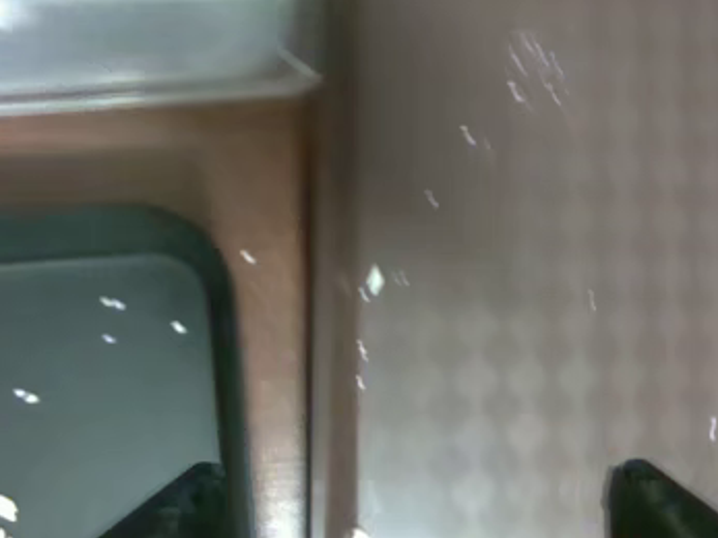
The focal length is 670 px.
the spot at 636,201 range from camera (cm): 23
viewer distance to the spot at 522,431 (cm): 22
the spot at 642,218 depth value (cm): 23
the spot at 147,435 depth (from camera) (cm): 20
